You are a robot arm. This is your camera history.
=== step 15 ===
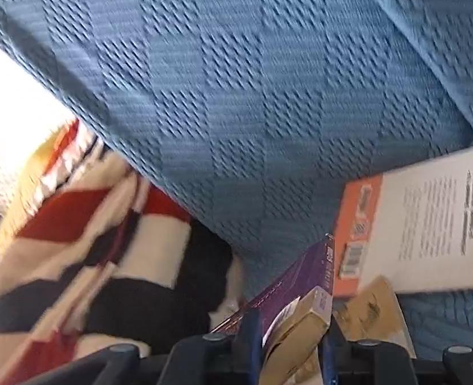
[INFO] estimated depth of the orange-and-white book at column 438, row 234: 34.1cm
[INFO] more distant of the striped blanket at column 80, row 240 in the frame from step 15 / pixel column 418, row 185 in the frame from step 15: The striped blanket at column 80, row 240 in the frame from step 15
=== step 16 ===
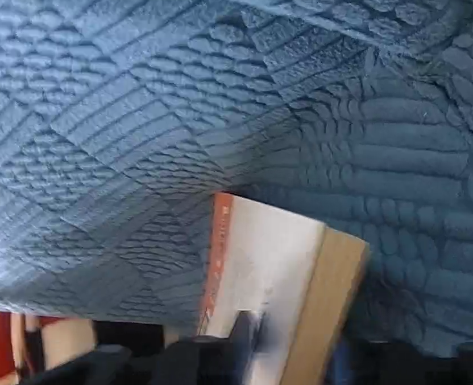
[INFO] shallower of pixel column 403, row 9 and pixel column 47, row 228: Pixel column 403, row 9
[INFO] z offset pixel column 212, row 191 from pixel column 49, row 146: 5.5cm
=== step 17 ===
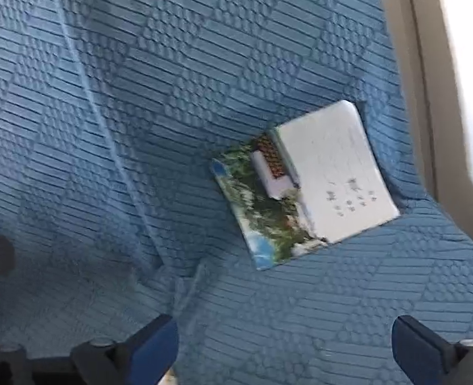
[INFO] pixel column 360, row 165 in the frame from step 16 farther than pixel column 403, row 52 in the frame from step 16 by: 3.0cm
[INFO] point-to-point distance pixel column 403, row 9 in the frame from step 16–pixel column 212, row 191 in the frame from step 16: 16.1cm
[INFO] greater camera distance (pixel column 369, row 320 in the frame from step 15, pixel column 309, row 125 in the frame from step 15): Pixel column 309, row 125 in the frame from step 15
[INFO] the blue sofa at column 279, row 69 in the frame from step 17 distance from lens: 42.4cm
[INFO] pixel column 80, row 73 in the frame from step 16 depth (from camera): 17.2cm
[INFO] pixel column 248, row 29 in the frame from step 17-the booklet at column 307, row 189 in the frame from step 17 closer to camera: Pixel column 248, row 29 in the frame from step 17
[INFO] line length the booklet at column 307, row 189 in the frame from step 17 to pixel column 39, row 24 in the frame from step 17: 37.1cm
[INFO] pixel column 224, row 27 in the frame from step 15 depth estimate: 38.0cm
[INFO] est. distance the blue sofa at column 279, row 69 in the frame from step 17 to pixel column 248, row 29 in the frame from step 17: 5.5cm
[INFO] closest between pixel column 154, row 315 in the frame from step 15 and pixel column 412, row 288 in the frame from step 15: Pixel column 412, row 288 in the frame from step 15
